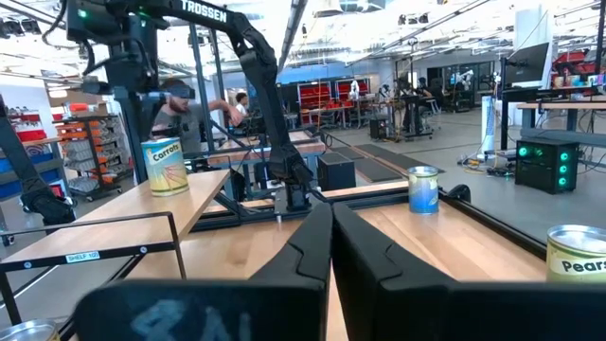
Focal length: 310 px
Q1. Could you figure out which of pixel <590, 155> and pixel <299, 196> is farther away? Answer in a sentence.
A1. I'd go with pixel <590, 155>.

Q2. how far is it pixel <299, 196> to pixel <587, 123>
Tell me briefly.
A2. Roughly 4.68 m in a straight line.

Q3. Which sits closer to the camera, pixel <597, 175> or pixel <358, 54>, in this frame? Answer in a sentence.
A3. It's pixel <597, 175>.

Q4. Estimate how far from the lens pixel <508, 266> is. Answer in a sentence.
A4. I'd estimate 0.47 m.

Q5. Guess how far pixel <389, 42> is from the lens. Tell me briefly.
A5. Roughly 5.20 m.

Q6. Find the distance between pixel <587, 123> and the camera. Answer in a sentence.
A6. I'd say 3.77 m.

